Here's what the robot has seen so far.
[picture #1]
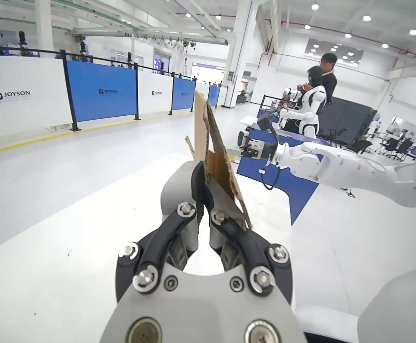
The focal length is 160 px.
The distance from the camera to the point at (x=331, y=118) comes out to four hundred sixty-five centimetres.
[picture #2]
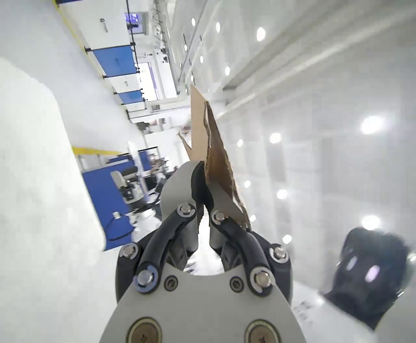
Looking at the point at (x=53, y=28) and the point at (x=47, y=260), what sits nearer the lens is the point at (x=47, y=260).
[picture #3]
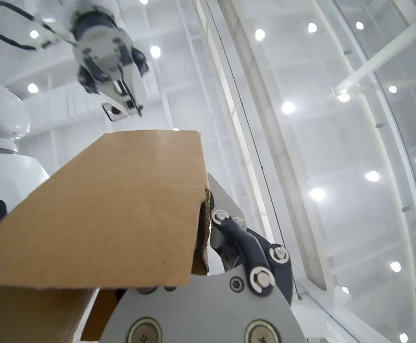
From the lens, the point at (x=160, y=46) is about seven hundred nineteen centimetres away.
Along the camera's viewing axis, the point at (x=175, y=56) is seven hundred forty-four centimetres out.
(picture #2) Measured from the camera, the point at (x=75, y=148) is one hundred ninety-nine centimetres away.
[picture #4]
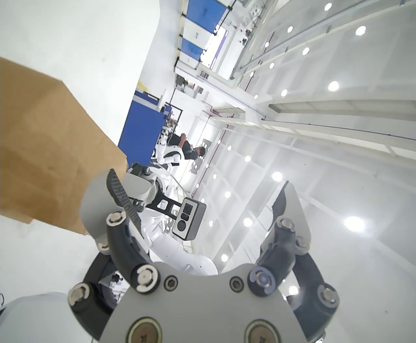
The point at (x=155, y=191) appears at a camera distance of twenty-nine centimetres.
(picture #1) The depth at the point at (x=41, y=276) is twenty-six centimetres.
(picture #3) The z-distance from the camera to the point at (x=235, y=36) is six hundred twenty-four centimetres.
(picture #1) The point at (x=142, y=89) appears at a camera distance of three hundred thirty-five centimetres.
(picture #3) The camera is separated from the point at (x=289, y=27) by six hundred seven centimetres.
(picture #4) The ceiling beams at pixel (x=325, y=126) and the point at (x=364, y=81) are two hundred three centimetres apart.
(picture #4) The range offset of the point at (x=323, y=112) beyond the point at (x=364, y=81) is one hundred fifty-one centimetres.
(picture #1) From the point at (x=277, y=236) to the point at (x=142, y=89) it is three hundred eighty-nine centimetres.
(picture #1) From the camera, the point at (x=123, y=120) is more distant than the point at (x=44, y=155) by one hundred fifty-two centimetres.
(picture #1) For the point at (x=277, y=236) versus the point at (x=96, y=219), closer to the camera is the point at (x=96, y=219).
